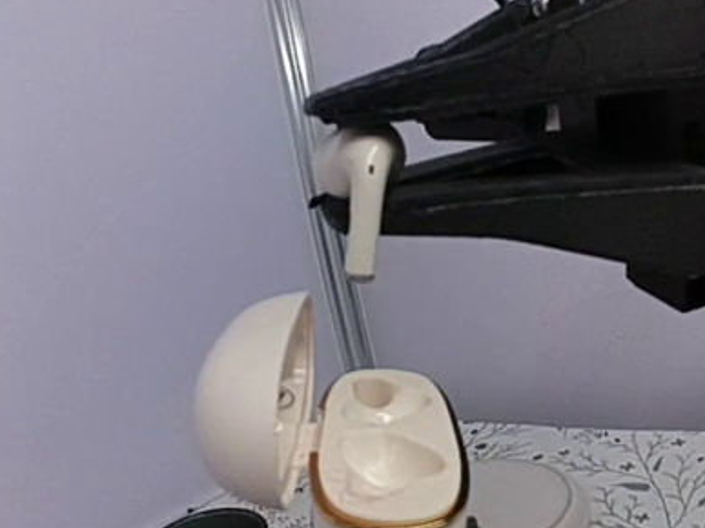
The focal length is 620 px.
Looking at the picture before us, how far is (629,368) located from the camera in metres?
0.62

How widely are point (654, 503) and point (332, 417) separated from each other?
457 mm

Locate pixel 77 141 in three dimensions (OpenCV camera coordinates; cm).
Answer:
(-28.7, -12.6, 59.6)

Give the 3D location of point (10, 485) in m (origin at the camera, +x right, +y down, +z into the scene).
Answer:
(-0.328, 0.211, 0.508)

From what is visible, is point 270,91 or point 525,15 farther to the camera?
point 270,91

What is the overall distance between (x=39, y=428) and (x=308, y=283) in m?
0.40

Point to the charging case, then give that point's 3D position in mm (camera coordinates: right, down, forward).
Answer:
(387,519), at (4, 32, 73)

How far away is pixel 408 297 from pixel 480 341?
0.11 m

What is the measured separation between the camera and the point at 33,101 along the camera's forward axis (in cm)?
56.0

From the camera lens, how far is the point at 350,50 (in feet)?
2.53

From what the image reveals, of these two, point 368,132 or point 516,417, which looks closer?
point 368,132

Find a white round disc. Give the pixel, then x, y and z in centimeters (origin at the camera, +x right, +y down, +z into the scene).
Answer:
(532, 510), at (13.8, 19.2, 44.3)

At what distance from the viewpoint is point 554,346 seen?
0.68 m

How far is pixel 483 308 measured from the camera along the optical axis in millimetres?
728

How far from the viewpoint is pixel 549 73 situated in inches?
3.99

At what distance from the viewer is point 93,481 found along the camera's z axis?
57.4 centimetres

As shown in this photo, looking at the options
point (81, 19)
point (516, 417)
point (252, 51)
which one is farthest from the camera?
point (252, 51)

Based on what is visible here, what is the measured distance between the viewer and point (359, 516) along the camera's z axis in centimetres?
7.4

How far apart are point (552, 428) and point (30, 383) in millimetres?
540
